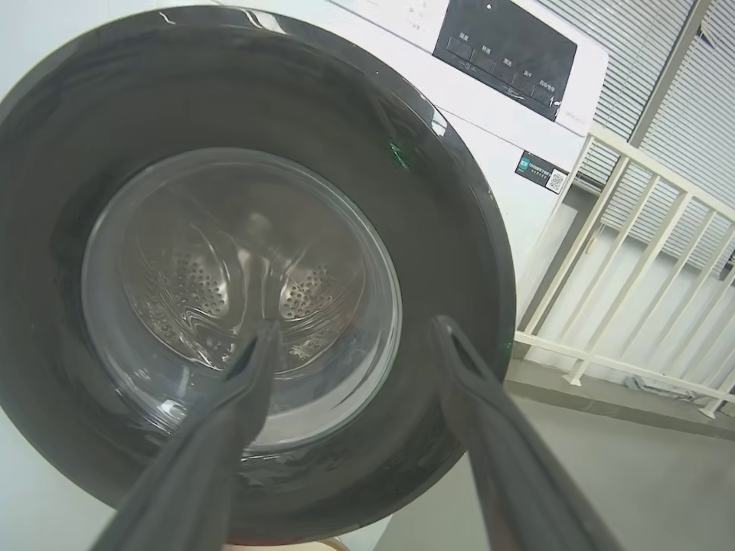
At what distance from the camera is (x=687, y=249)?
1563 mm

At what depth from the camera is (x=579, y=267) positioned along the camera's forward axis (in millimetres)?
1590

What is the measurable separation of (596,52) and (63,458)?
2.313 ft

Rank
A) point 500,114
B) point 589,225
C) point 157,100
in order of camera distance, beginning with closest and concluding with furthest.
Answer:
point 157,100, point 500,114, point 589,225

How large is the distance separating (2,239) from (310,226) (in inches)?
10.22

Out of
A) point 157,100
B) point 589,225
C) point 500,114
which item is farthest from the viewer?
point 589,225

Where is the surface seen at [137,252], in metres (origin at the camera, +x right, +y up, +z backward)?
(-0.231, 0.023, -0.362)

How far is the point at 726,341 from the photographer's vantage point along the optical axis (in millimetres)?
1868

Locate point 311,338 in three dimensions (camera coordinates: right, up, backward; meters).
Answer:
(-0.065, -0.074, -0.434)

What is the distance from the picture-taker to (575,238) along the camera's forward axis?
1563mm

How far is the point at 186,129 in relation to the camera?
29.8 cm

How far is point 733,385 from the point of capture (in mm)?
2000

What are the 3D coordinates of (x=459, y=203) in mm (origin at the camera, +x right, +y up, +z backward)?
(73, 57, -296)

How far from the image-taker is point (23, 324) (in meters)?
0.308

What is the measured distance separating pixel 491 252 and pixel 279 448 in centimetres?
29.2

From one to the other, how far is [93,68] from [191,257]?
0.192 m

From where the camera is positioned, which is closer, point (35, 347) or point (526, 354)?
point (35, 347)

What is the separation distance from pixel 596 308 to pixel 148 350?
177.7 cm

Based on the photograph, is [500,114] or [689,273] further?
[689,273]

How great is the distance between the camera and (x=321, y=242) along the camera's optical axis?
0.393 metres

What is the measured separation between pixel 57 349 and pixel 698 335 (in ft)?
7.880

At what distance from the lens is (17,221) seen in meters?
0.280
